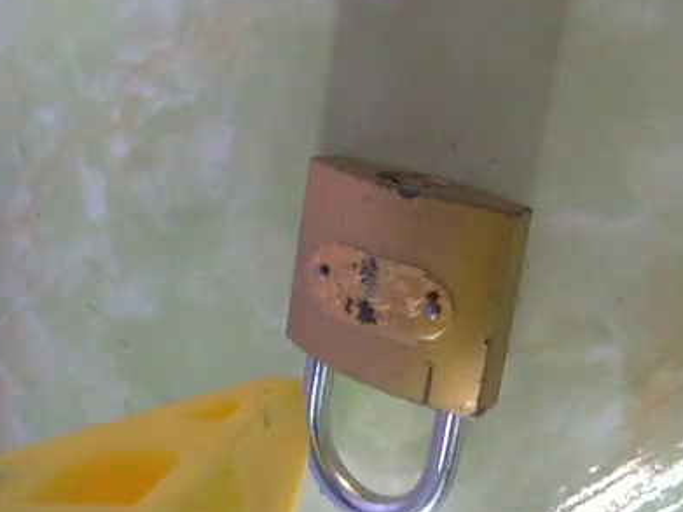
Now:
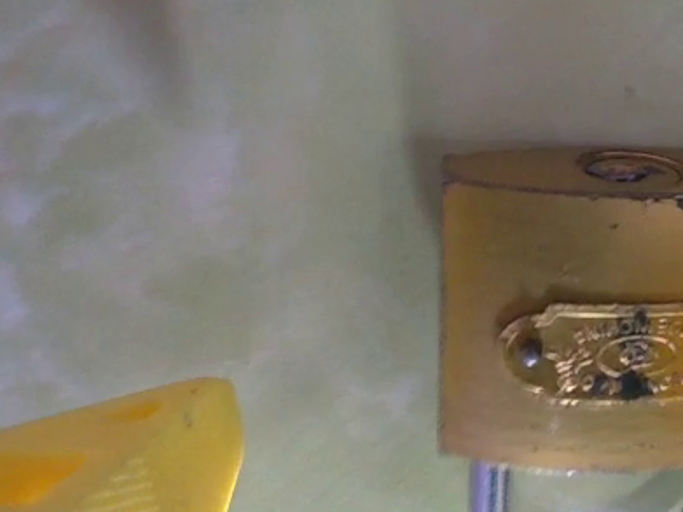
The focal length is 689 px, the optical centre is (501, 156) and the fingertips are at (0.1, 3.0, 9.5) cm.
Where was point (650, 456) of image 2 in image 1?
[378, 376]
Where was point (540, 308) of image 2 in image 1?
[328, 243]
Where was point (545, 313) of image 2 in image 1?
[330, 247]
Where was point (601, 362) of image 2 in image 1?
[351, 289]
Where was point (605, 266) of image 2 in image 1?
[359, 225]
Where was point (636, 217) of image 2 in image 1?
[377, 196]
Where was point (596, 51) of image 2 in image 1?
[435, 115]
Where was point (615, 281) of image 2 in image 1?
[364, 237]
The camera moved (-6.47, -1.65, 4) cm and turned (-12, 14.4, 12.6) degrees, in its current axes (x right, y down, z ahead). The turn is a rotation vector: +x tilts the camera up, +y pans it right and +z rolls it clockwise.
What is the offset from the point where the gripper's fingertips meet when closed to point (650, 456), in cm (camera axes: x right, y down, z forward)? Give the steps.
Match in image 1: (378, 376)
Lens distortion: small
Corrected for the turn = (378, 376) rotated by (12, -14.4, -12.6) degrees = (237, 276)
Shift in x = 237 - 650 = -413 px
Pixels from centre = 237 - 501 = -264 px
Depth = (focal length * move right - pixels from centre * move ahead) / shift = (689 * (-6.47) - (-264) * 4) / (-413) = (-4457.83 - (-1056)) / (-413) = -3401.83 / (-413) = 8.2 cm
Right of the camera = (x - centre x) * depth / focal length = (650 - 501) * 8.2 / 689 = 1.8 cm
Down from the camera = (y - centre y) * depth / focal length = (456 - 156) * 8.2 / 689 = 3.6 cm
Offset = (right, down, depth) - fingertips = (1.8, 3.6, 8.2) - (0.1, 3.0, 9.5) = (1.7, 0.6, -1.3) cm
Between the fingers? yes
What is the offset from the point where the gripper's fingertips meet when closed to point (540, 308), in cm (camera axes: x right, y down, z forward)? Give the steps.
Match in image 1: (328, 243)
Lens distortion: small
Corrected for the turn = (328, 243) rotated by (12, -14.4, -12.6) degrees = (141, 159)
Shift in x = 141 - 540 = -399 px
Pixels from centre = 141 - 501 = -360 px
Depth = (focal length * move right - pixels from centre * move ahead) / shift = (689 * (-6.47) - (-360) * 4) / (-399) = (-4457.83 - (-1440)) / (-399) = -3017.83 / (-399) = 7.6 cm
Right of the camera = (x - centre x) * depth / focal length = (540 - 501) * 7.6 / 689 = 0.4 cm
Down from the camera = (y - centre y) * depth / focal length = (308 - 156) * 7.6 / 689 = 1.7 cm
Offset = (right, down, depth) - fingertips = (0.4, 1.7, 7.6) - (0.1, 3.0, 9.5) = (0.3, -1.3, -1.9) cm
Between the fingers? no
